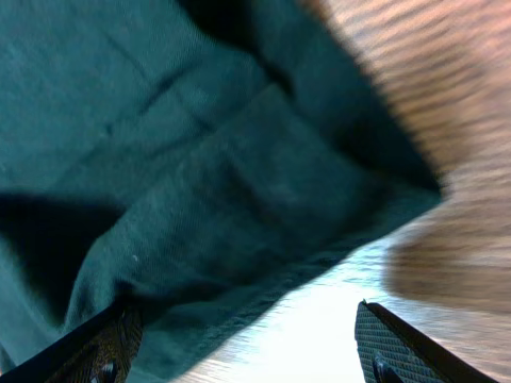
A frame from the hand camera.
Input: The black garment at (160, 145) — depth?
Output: Approx. 11.5cm.
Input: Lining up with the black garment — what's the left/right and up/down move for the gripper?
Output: 2.9cm left, 3.7cm up.
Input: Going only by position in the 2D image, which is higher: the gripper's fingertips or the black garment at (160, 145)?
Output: The black garment at (160, 145).
